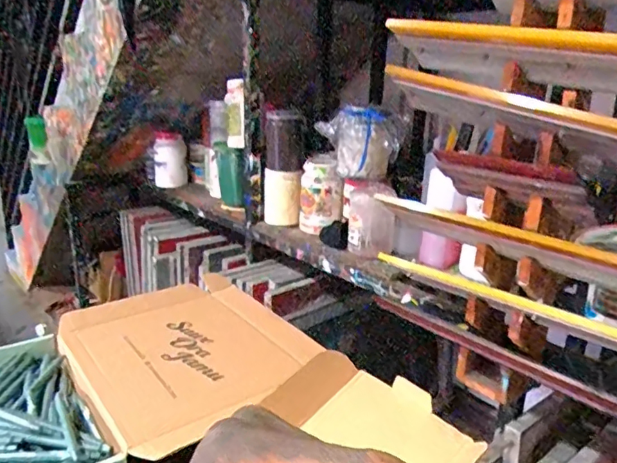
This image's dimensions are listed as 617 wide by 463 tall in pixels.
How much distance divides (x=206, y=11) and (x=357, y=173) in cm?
53.1

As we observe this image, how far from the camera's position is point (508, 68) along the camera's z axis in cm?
60.6

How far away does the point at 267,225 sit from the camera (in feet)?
3.91

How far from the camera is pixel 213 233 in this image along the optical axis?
1.34 m

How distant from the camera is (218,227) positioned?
1337 millimetres

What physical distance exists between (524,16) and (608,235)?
36.2cm

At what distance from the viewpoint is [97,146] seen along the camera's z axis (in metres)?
1.42

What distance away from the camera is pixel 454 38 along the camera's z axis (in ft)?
2.06

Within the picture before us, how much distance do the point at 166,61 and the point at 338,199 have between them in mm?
537

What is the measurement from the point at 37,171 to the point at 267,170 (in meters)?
0.97

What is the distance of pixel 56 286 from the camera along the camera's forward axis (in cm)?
202.4

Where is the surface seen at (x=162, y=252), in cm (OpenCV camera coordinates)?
(-38.9, 5.6, 137.0)

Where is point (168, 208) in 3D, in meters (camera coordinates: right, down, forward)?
(-0.422, -0.070, 1.544)

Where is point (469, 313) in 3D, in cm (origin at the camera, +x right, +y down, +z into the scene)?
(22.4, 11.4, 71.6)

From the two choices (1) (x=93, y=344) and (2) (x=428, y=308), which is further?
(2) (x=428, y=308)

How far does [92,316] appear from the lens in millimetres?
766

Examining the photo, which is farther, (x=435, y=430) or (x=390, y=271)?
(x=390, y=271)

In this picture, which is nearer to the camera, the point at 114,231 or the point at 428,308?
the point at 428,308

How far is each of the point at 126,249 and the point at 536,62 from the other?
4.740 ft

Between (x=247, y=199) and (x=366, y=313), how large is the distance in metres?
0.43

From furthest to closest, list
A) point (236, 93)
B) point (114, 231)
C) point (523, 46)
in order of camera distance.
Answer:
point (114, 231) > point (236, 93) > point (523, 46)

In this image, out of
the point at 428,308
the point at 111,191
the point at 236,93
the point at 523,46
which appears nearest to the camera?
the point at 523,46

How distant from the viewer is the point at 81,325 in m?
0.75
